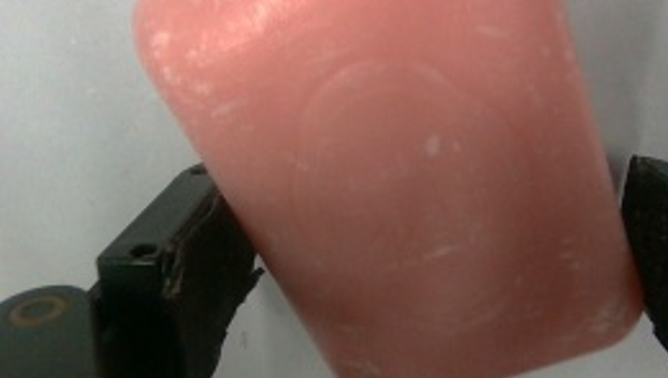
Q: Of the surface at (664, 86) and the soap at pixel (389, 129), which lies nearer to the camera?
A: The soap at pixel (389, 129)
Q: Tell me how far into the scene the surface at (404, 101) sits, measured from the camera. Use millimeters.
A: Approximately 61 mm
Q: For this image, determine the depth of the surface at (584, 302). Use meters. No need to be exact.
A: Approximately 0.07 m
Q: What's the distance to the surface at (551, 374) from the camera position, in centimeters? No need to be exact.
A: Approximately 13 cm
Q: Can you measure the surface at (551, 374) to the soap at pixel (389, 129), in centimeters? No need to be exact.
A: Approximately 10 cm
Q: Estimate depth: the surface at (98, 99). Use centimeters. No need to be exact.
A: Approximately 11 cm
